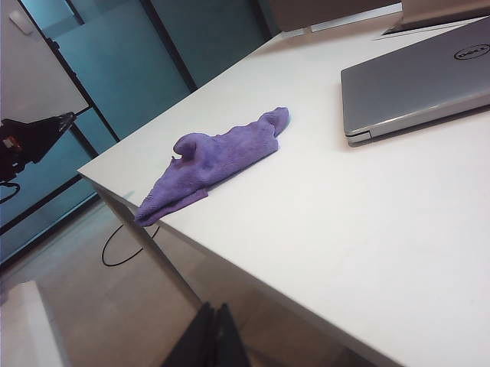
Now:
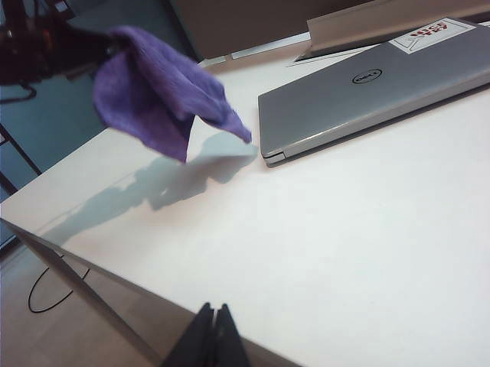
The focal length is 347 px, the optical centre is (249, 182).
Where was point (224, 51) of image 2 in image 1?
[303, 24]
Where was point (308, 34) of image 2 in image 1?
[399, 5]
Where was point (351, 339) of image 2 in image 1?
[443, 335]
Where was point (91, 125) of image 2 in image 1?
[165, 97]
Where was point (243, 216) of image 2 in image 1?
[321, 195]
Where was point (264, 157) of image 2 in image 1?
[347, 135]
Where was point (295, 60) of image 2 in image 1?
[383, 33]
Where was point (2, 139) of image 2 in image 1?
[86, 105]
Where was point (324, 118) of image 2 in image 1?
[418, 96]
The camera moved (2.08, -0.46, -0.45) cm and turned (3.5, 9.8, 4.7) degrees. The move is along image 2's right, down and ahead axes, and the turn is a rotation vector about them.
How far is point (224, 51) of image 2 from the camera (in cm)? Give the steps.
Same point in image 1: (303, 24)
Lens distortion: small
Corrected for the turn = (303, 24) rotated by (-3.5, -9.8, -4.7) degrees = (231, 49)
Shift in x = 231 − 224 = 7 px, too small to triangulate
Depth ≈ 102.6 cm
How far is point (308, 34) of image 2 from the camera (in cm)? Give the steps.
Same point in image 1: (399, 5)
Lens distortion: small
Corrected for the turn = (399, 5) rotated by (-3.5, -9.8, -4.7) degrees = (317, 31)
Shift in x = 317 − 308 = 9 px, too small to triangulate
Depth ≈ 86.5 cm
